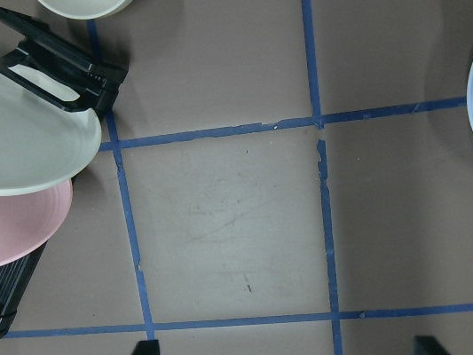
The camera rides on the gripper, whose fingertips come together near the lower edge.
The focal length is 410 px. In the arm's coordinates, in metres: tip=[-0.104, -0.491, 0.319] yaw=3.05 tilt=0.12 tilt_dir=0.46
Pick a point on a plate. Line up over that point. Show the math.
Plate: at (6, 227)
Going straight down, the gripper lands at: (292, 199)
Offset right in the image ≈ -0.299 m
Offset up in the image ≈ -0.013 m
Image right, in the arm's axes = (cos(yaw), sin(yaw)) = (cos(3.05), sin(3.05)) = (-0.996, 0.091)
Image up, in the arm's axes = (-sin(yaw), cos(yaw)) = (-0.091, -0.996)
Move = offset right * image right + offset up * image up = -0.299 * (-0.996, 0.091) + (-0.013) * (-0.091, -0.996) = (0.299, -0.014) m
Goal = tip + move = (-0.104, -0.491) + (0.299, -0.014) = (0.195, -0.505) m
Length of the move = sqrt(0.299^2 + (-0.014)^2) = 0.299 m
Lined up already (within 0.02 m)? 0.299 >= 0.02, so no
